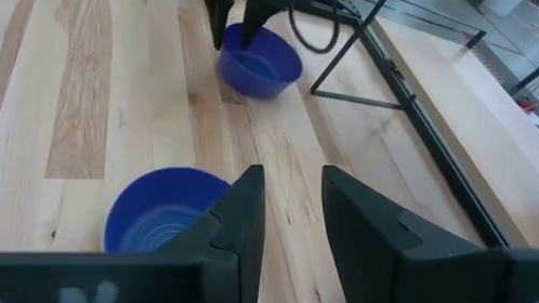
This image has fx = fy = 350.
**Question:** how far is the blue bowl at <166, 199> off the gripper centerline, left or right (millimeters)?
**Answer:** Left 92 mm.

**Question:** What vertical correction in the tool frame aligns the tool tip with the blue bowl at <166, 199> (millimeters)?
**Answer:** Down 118 mm.

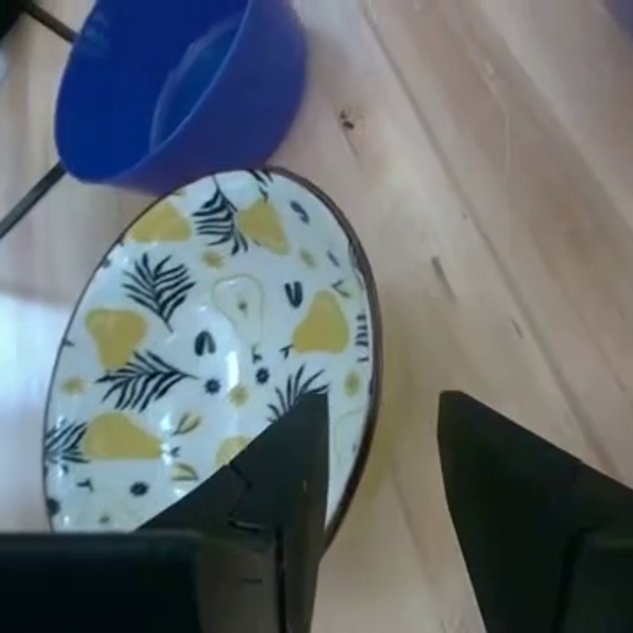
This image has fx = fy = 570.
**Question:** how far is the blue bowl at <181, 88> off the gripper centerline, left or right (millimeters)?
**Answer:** Left 85 mm.

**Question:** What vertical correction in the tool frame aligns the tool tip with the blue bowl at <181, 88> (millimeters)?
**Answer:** Up 68 mm.

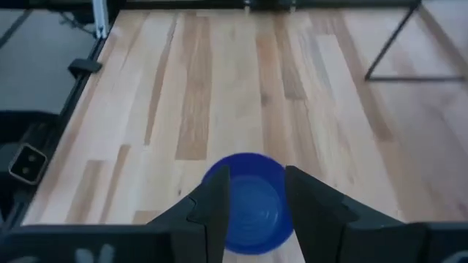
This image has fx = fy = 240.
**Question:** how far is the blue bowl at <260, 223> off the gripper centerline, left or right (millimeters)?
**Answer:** Right 21 mm.

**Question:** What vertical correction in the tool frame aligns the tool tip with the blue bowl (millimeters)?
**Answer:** Down 154 mm.

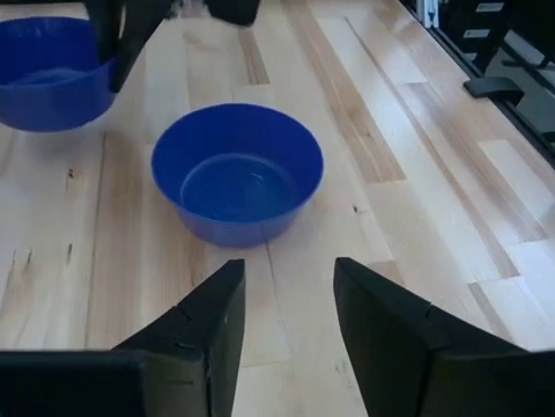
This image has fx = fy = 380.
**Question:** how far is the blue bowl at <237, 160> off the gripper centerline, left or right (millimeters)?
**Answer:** Left 30 mm.

